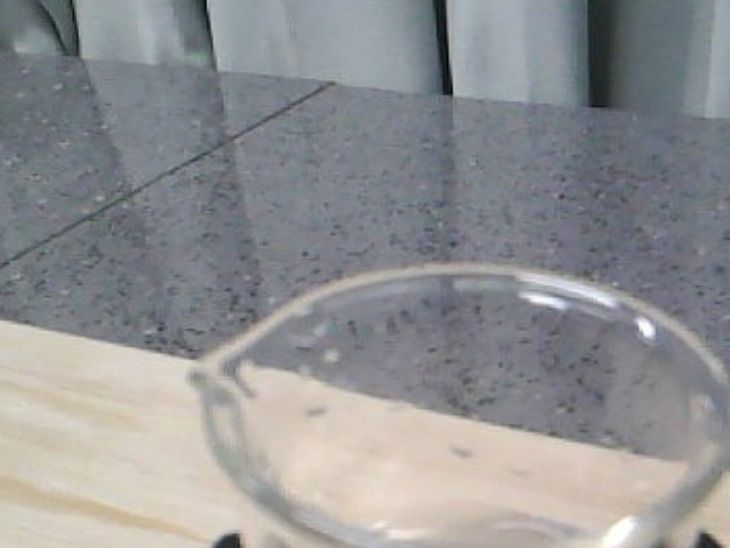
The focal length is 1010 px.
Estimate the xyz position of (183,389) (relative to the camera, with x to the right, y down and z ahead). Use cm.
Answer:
(-3.7, 2.4, 21.2)

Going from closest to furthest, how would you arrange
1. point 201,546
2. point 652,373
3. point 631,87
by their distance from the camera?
point 201,546 < point 652,373 < point 631,87

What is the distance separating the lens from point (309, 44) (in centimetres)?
47.0

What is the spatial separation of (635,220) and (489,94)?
143mm

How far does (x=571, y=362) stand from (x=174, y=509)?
0.346ft

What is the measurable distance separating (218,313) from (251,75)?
0.24 metres

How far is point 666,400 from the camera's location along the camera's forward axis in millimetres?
223

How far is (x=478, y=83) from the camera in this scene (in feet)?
1.44

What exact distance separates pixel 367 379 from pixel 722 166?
0.561 feet

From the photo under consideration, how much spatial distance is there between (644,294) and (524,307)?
0.03 metres

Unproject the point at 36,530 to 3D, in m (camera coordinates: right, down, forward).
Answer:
(-0.055, 0.043, 0.177)

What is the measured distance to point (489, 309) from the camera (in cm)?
27.0

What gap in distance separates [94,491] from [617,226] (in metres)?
0.18

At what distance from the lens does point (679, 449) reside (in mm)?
203

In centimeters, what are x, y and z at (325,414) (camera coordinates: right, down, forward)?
(-0.8, 2.7, 19.7)

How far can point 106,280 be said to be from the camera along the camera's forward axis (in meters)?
0.31

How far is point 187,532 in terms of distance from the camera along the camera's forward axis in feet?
0.56

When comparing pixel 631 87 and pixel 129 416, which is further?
pixel 631 87

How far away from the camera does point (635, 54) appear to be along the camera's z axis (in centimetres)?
41.8

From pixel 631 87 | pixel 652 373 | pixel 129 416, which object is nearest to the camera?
pixel 129 416

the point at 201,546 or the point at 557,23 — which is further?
the point at 557,23

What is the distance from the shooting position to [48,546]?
173mm

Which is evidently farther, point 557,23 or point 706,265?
point 557,23
